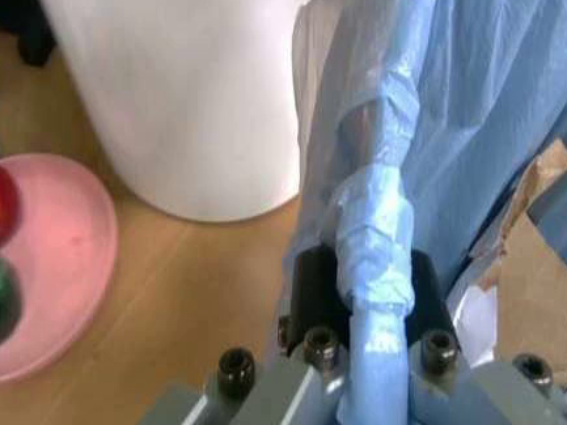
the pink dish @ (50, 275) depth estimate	49.8 centimetres
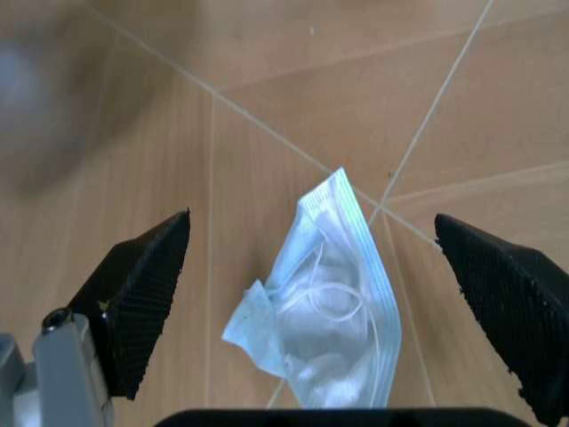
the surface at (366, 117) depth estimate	28.1 centimetres
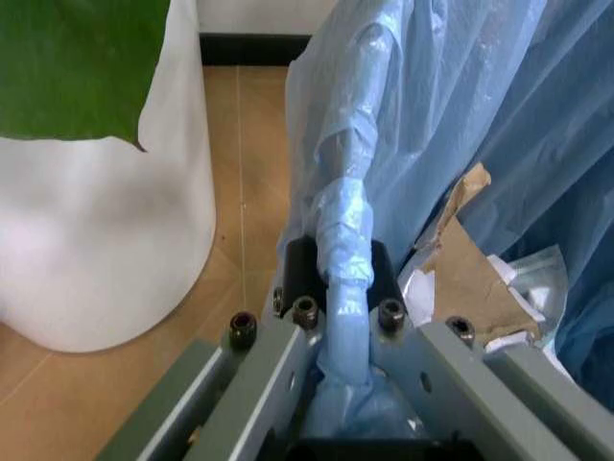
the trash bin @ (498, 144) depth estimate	18.0 centimetres
